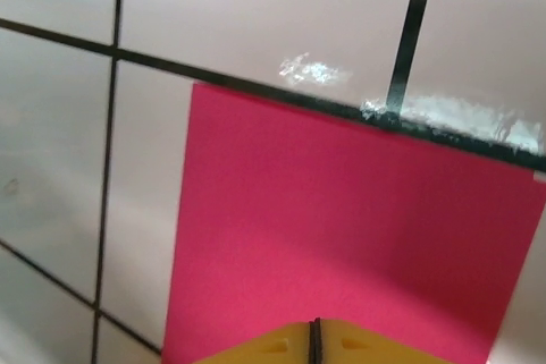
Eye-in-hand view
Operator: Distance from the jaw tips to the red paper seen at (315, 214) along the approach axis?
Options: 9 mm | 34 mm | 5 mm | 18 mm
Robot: 34 mm
